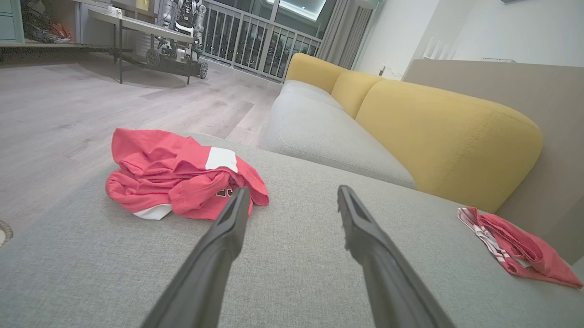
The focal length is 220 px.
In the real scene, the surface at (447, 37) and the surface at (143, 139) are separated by 2.24 m, point to point.
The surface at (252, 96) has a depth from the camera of 2.83 m.
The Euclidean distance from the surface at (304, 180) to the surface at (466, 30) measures 2.06 m.
